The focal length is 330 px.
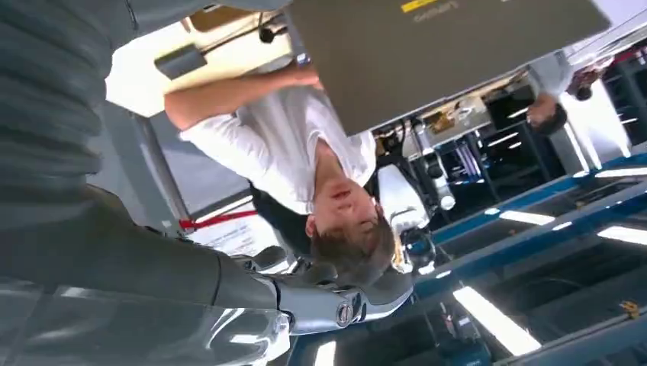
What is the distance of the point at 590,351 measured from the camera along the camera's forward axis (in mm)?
2028

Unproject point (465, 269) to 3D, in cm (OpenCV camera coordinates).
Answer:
(169.1, 100.9, 394.3)

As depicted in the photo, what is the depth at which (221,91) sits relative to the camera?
0.626 metres

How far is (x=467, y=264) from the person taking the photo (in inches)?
154.78

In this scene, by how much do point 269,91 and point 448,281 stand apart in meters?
3.917

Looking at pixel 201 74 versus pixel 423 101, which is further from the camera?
pixel 201 74

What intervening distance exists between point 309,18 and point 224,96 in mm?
260

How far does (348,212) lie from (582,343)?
2276mm

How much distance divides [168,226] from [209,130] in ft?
2.977

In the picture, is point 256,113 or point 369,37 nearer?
point 369,37

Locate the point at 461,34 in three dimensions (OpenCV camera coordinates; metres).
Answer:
(0.171, -0.188, 0.409)

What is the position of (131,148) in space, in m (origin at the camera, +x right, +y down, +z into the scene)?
(-0.825, -0.160, 1.408)

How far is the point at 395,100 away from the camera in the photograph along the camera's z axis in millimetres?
403

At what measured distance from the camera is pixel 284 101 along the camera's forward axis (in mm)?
734

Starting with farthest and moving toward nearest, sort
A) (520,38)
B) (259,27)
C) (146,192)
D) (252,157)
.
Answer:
1. (146,192)
2. (252,157)
3. (259,27)
4. (520,38)

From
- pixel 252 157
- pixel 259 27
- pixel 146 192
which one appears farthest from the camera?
pixel 146 192

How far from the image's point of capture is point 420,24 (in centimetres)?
42.0

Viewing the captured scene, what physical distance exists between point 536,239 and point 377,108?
4211 millimetres

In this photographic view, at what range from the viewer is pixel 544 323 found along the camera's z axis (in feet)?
9.412

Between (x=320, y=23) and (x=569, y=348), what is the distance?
2.565 meters

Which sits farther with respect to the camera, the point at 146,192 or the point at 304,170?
the point at 146,192

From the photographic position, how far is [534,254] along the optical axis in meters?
3.810

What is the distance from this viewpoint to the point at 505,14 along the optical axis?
39.8 cm
